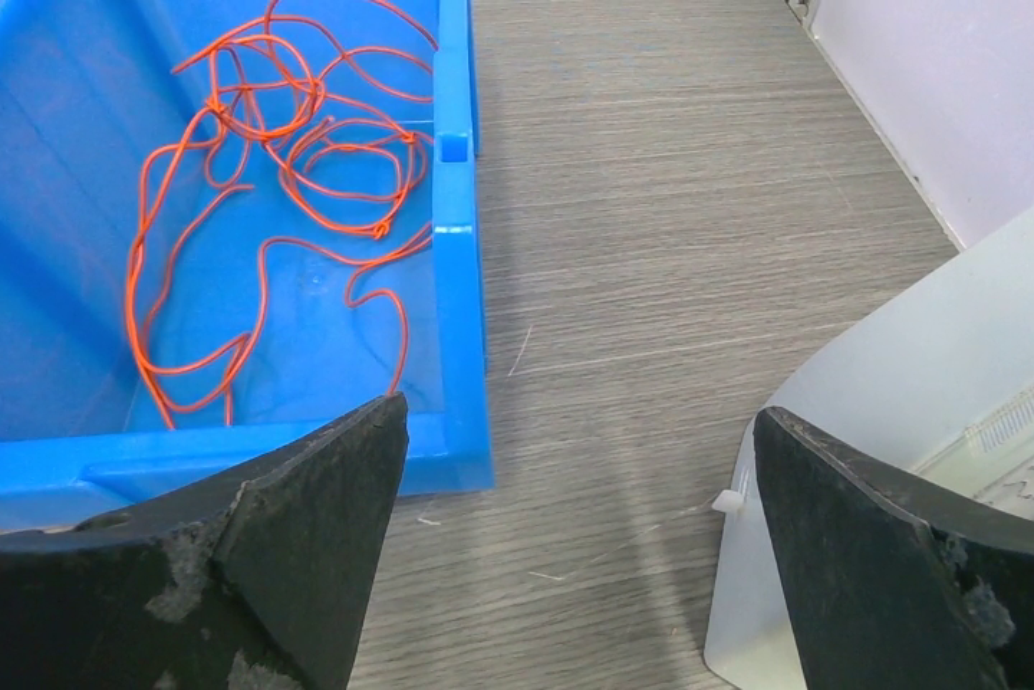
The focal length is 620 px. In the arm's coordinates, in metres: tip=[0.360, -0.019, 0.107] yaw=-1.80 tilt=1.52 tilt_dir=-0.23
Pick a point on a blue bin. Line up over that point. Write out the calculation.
Blue bin: at (85, 101)
Going straight down, the gripper lands at: (564, 546)
Offset right in the picture ≈ -0.179 m
Offset up in the picture ≈ 0.127 m
Picture right, in the arm's axes = (cos(yaw), sin(yaw)) = (cos(-1.80), sin(-1.80)) = (-0.227, -0.974)
Picture up, in the arm's axes = (-sin(yaw), cos(yaw)) = (0.974, -0.227)
Move = offset right × picture right + offset up × picture up = -0.179 × (-0.227, -0.974) + 0.127 × (0.974, -0.227) = (0.164, 0.146) m
New position = tip + move = (0.360, -0.019) + (0.164, 0.146) = (0.524, 0.127) m
Length of the move = √(0.164² + 0.146²) = 0.220 m
Lined up to begin with (within 0.02 m)? 0.220 ≥ 0.02, so no
